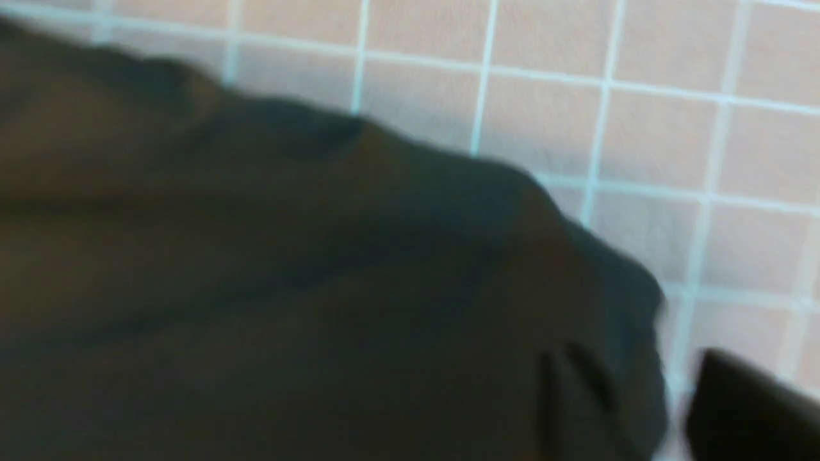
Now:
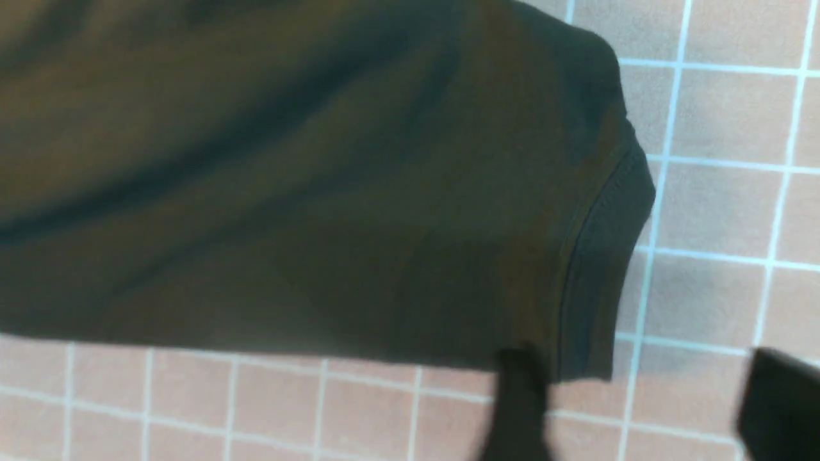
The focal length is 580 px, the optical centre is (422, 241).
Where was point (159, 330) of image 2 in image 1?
out of view
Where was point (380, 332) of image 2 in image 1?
out of view
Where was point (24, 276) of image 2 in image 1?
out of view
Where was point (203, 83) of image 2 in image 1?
out of view
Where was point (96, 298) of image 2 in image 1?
out of view
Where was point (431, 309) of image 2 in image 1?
out of view
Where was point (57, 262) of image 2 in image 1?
out of view
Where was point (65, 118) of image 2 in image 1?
out of view
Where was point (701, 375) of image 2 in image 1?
out of view
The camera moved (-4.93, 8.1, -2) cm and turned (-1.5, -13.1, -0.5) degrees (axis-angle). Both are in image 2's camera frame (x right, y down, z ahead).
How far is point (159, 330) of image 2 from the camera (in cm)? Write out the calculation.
Same point in image 1: out of view, so can't triangulate
Estimated depth ~ 29.5 cm
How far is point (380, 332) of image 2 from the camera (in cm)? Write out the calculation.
Same point in image 1: out of view, so can't triangulate
Estimated depth ~ 27.4 cm
